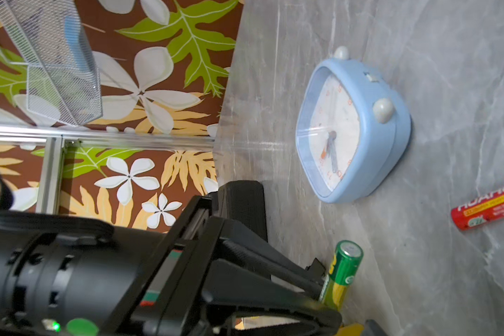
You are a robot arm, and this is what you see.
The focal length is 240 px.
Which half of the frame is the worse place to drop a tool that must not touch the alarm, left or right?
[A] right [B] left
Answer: [A] right
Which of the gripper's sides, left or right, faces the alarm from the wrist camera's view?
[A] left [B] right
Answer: [B] right
